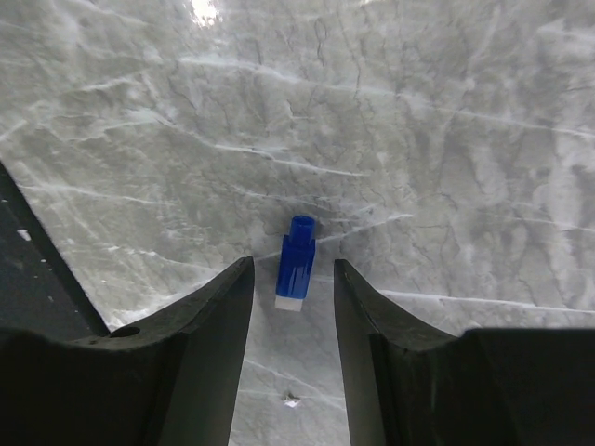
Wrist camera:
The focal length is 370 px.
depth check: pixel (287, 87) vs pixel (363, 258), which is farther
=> pixel (363, 258)
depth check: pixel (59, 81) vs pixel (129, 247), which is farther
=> pixel (129, 247)
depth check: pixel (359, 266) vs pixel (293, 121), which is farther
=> pixel (359, 266)
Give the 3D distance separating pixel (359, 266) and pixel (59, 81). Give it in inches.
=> 5.2
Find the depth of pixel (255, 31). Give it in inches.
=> 4.6
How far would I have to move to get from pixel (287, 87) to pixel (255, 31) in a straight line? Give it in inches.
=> 0.8
